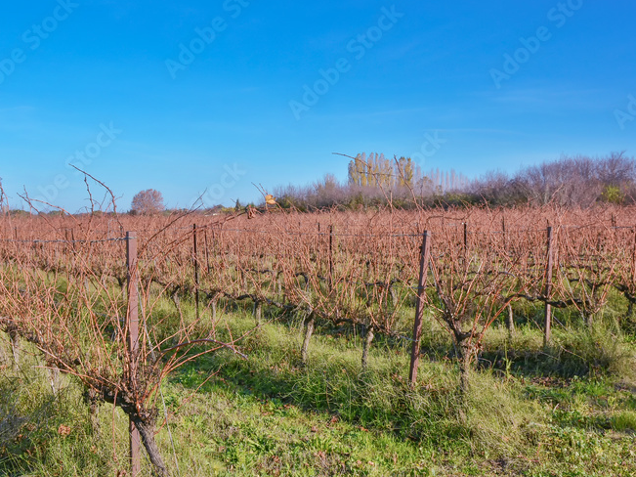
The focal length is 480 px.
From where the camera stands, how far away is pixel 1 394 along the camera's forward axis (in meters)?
4.50

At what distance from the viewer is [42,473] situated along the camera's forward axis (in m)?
3.19

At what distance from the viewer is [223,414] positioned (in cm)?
493

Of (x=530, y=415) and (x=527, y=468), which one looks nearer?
(x=527, y=468)

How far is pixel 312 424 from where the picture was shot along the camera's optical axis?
4894mm

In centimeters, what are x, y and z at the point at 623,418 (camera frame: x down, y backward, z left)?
(165, -475, -278)

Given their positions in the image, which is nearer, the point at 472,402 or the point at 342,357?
the point at 472,402

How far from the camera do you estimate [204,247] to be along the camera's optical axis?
10.5 m

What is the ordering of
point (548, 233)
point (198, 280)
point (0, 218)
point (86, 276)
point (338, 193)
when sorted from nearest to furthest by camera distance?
1. point (86, 276)
2. point (0, 218)
3. point (548, 233)
4. point (198, 280)
5. point (338, 193)

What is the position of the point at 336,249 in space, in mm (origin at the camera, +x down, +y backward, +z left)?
(203, -8999, -313)

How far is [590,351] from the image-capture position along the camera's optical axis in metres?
6.25

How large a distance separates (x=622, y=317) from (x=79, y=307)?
8.07m

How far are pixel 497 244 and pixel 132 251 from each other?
18.3 feet

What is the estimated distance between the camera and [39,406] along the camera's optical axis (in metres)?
4.01

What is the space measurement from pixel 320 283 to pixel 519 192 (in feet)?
75.3

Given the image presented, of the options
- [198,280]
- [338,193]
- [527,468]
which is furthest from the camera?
[338,193]

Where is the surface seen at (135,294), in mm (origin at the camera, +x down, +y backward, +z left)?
(373, -3118, 1221)

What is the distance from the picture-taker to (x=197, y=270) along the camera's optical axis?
27.5 ft

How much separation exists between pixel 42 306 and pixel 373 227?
4.95 m

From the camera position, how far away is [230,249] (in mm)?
10787

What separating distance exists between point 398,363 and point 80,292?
3598 millimetres

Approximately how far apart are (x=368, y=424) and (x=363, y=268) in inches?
112
